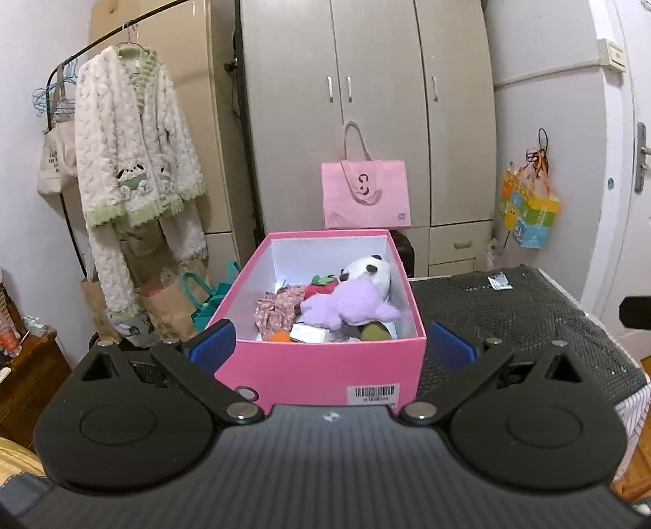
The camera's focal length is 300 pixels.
Of the spot at <141, 179> and the spot at <393, 220>, which sits deeper in the scene? Answer in a sentence. -> Of the spot at <141, 179> and the spot at <393, 220>, the one with the larger depth is the spot at <393, 220>.
camera distance: the spot at <110, 292> less than the spot at <364, 380>? Answer yes or no. -> No
Are the camera and the spot at <238, 58> separated by more than 20 inches? Answer yes or no. -> Yes
how about the spot at <213, 70>, is it farther than 19 inches from the camera
Answer yes or no. -> Yes
Taking 30 inches as the threshold, is the spot at <214, 217> beyond it from the camera? Answer yes or no. -> Yes
